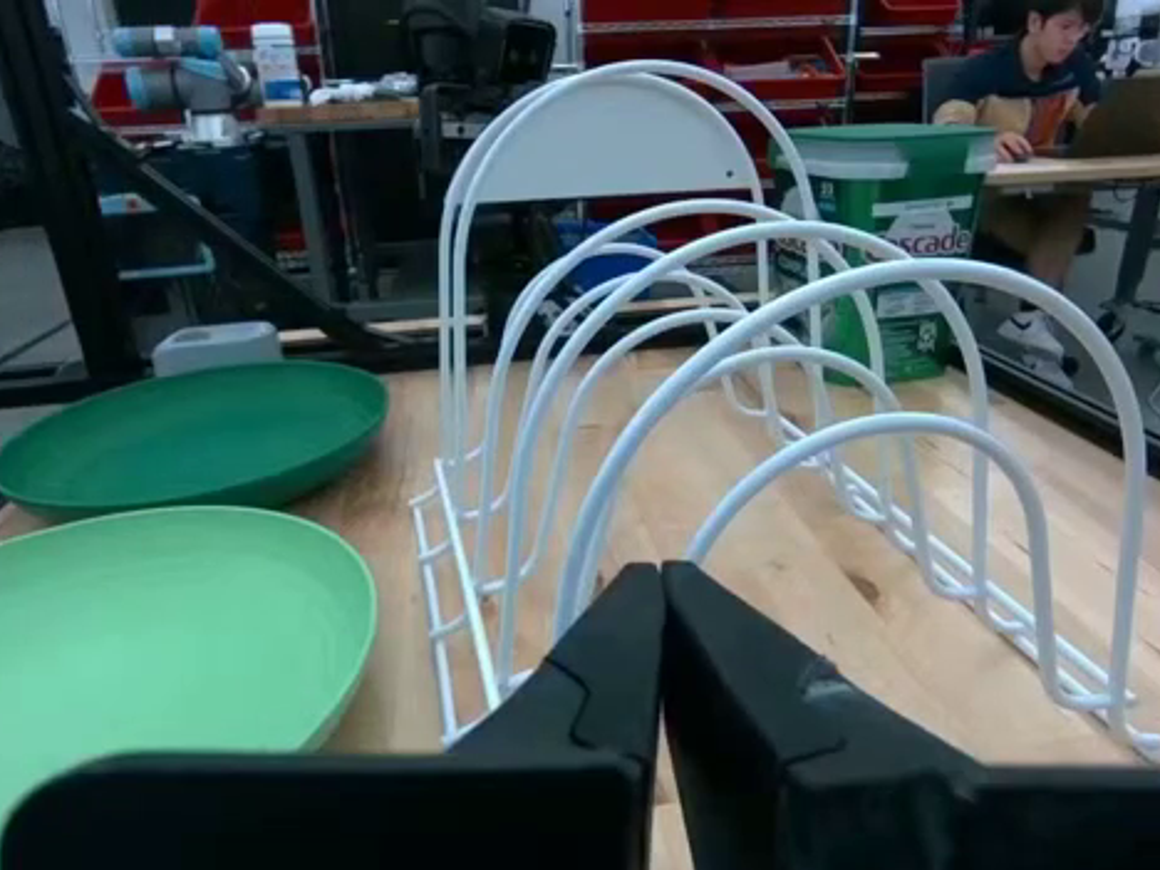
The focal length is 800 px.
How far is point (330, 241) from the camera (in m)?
2.760
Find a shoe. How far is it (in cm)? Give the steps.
Position in the image: (1027, 330)
Opposite edges: (1012, 318), (1063, 353)
Size in pixels = sqrt((1063 - 1012)^2 + (353 - 318)^2) = 62 px
True size ≈ 21.3 cm
Depth = focal length * true size / size in pixels = 800 * 21.3 / 62 = 274.8 cm
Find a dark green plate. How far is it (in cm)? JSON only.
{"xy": [239, 435], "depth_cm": 60.2}
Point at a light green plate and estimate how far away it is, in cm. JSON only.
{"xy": [149, 630], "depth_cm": 39.5}
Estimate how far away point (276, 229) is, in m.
2.663
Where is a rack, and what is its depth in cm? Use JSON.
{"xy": [541, 157], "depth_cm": 41.4}
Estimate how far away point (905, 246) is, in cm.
61.3
